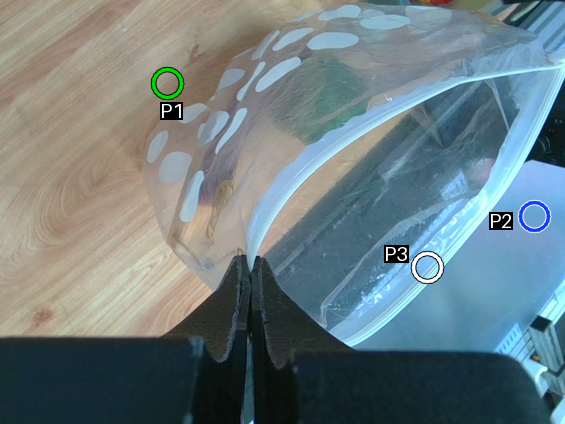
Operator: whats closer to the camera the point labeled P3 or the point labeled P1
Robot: Should be the point labeled P3.
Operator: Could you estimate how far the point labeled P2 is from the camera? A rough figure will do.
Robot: It's roughly 71 centimeters from the lens.
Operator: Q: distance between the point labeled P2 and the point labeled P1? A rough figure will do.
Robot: The distance is about 66 centimeters.
